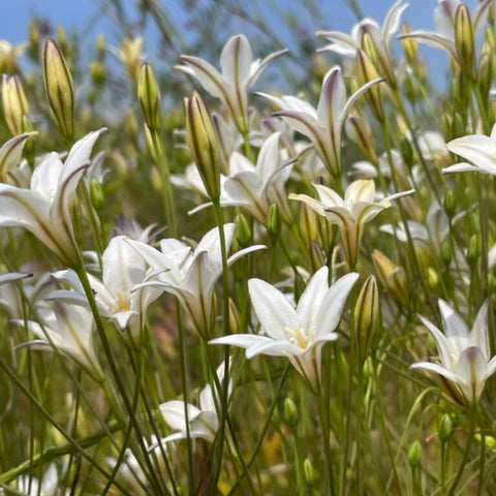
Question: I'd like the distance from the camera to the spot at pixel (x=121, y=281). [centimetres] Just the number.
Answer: 32.0

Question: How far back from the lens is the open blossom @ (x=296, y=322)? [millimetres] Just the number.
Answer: 306

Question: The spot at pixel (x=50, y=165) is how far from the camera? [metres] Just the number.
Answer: 0.314

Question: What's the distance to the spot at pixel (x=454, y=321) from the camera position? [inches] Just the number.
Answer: 12.4

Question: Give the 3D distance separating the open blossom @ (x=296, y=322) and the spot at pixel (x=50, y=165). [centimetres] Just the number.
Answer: 7.1

